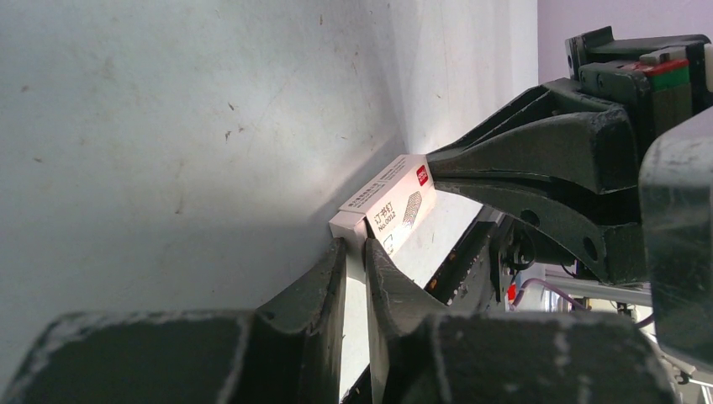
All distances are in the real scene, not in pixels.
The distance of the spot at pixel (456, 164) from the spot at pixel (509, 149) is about 3.2 centimetres.
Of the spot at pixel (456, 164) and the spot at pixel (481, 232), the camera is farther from the spot at pixel (481, 232).
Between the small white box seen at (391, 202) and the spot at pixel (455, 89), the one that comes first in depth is the small white box seen at (391, 202).
